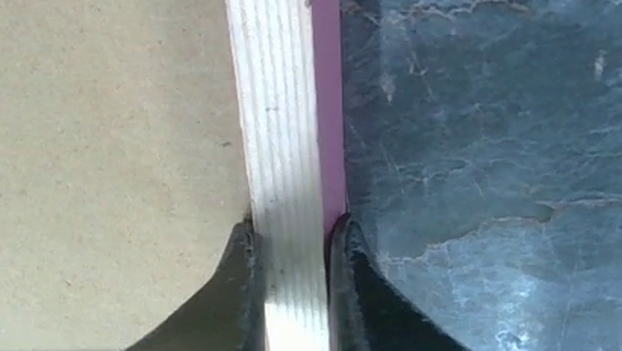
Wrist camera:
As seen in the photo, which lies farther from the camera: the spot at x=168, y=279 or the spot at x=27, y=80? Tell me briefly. The spot at x=168, y=279.
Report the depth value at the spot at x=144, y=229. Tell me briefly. Looks like 167 millimeters.
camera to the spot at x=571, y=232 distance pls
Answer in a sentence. I'd estimate 141 millimeters.
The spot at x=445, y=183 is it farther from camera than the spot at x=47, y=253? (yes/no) No
